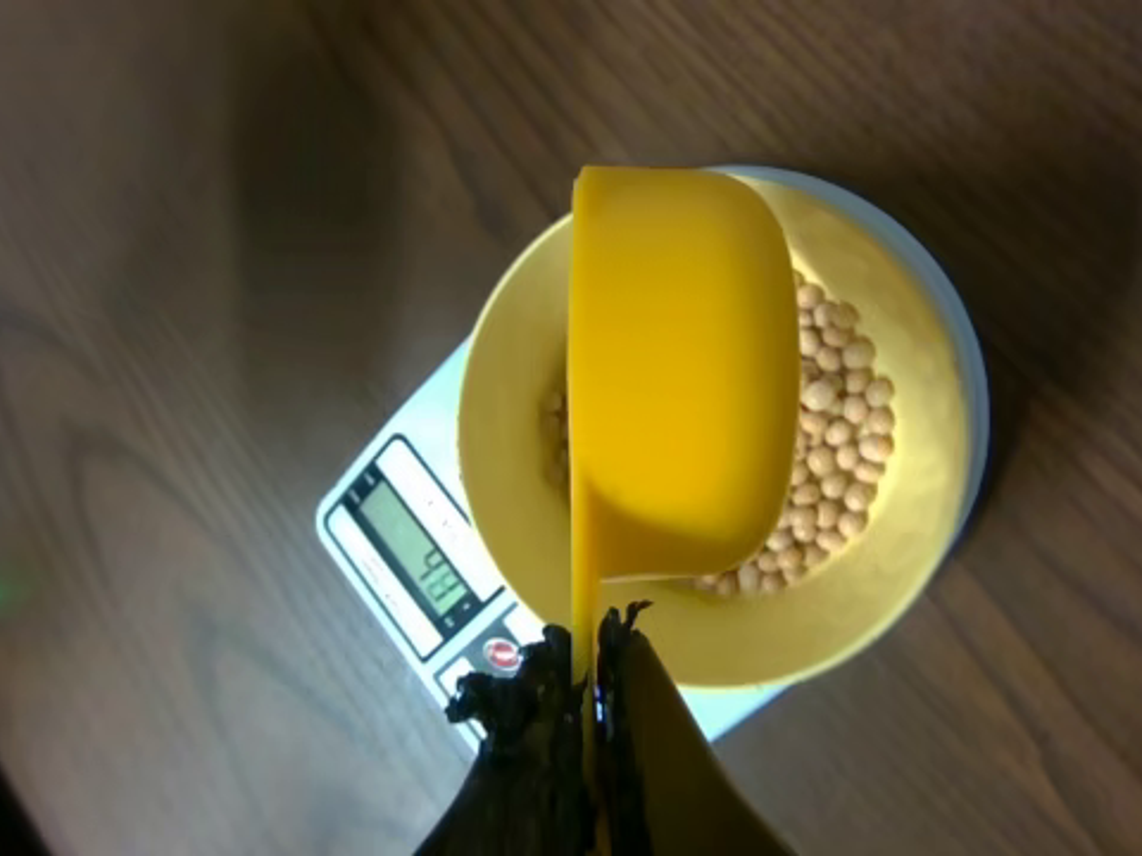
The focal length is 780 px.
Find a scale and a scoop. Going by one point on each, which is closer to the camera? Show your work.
Scale: pixel (400, 543), depth: about 28.2 cm
Scoop: pixel (681, 286), depth: about 9.8 cm
Comparison: 9.8 < 28.2
Answer: scoop
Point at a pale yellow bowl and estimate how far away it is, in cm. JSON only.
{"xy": [772, 638], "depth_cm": 18.7}
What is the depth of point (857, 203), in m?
0.215
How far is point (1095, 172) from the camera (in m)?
0.217
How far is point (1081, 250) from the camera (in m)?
0.219
